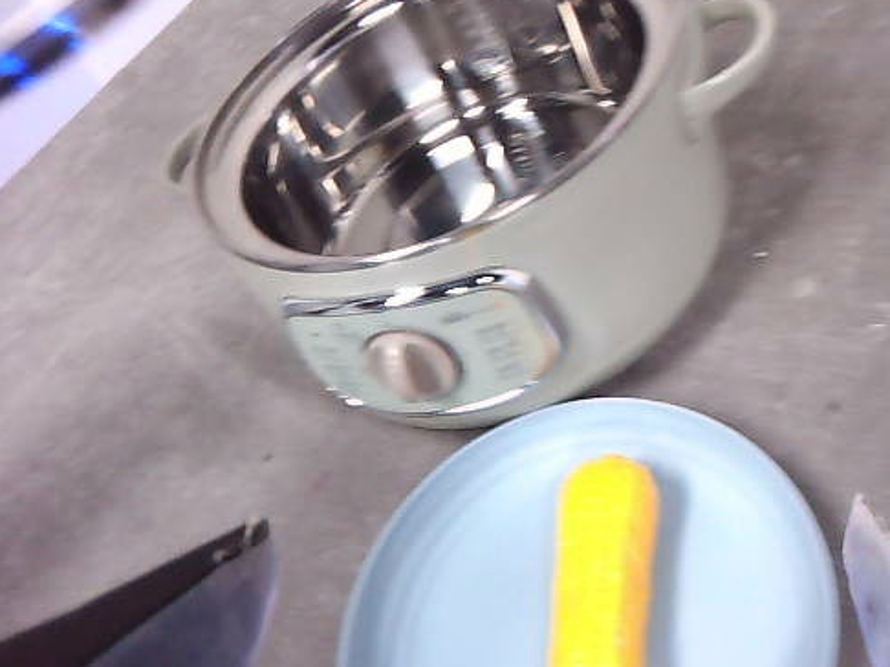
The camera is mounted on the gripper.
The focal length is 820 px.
Report the distance the corn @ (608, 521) lies ahead of the fingertips along the gripper's heading.
A. 37.3 cm
B. 25.1 cm
C. 16.9 cm
D. 55.5 cm
C.
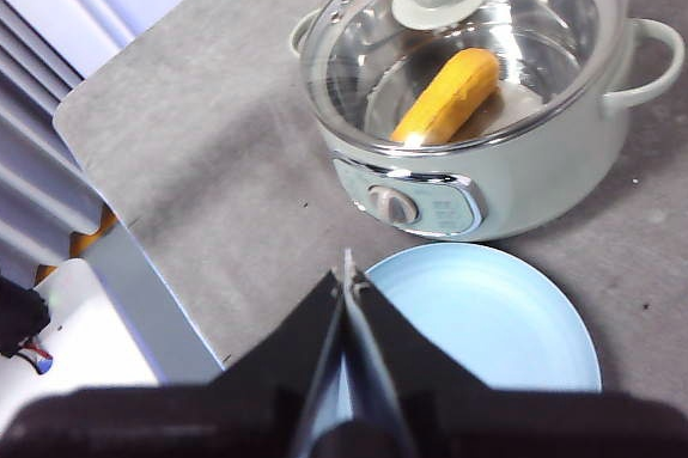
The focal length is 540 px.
Report the distance the corn lies ahead of the fingertips along the gripper's heading.
A. 32.2 cm
B. 20.4 cm
C. 12.9 cm
A.
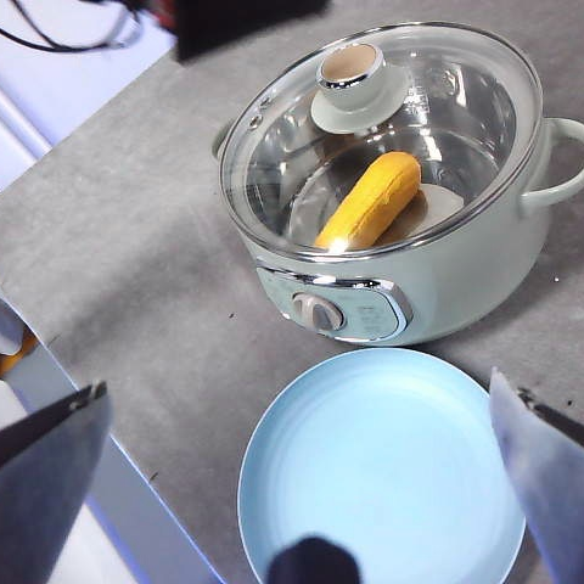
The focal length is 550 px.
Report the distance the corn lies ahead of the fingertips along the gripper's heading.
A. 96.1 cm
B. 56.0 cm
C. 32.7 cm
C.
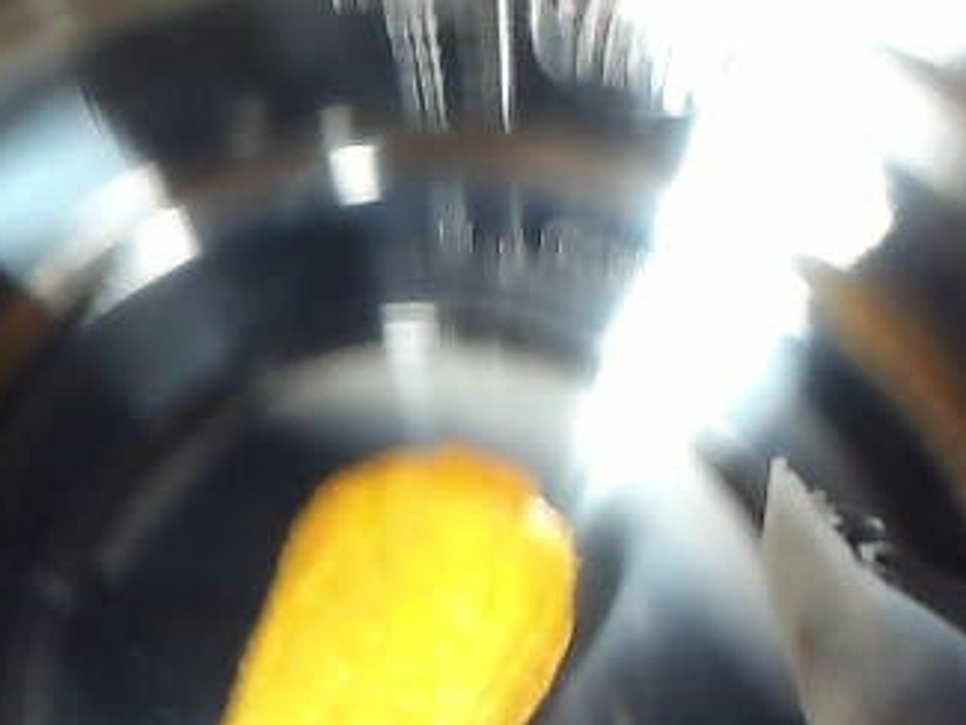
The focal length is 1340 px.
Report the distance the corn lies ahead of the fingertips along the gripper's heading.
A. 3.0 cm
B. 6.2 cm
A.
